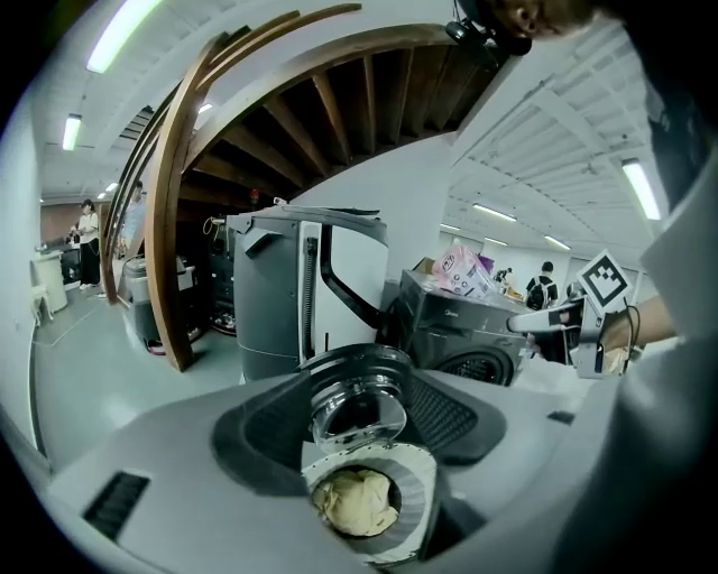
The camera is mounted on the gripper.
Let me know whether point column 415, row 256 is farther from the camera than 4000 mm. No.
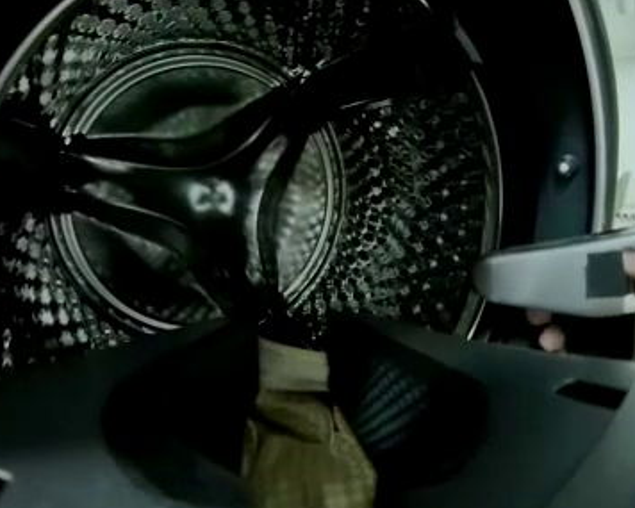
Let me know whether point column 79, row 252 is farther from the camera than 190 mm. Yes.
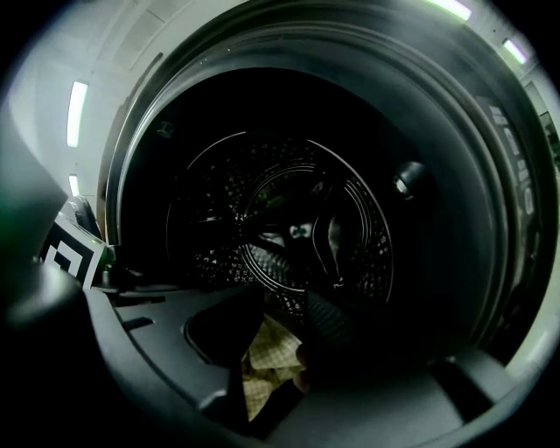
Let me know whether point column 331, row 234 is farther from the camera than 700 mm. No.
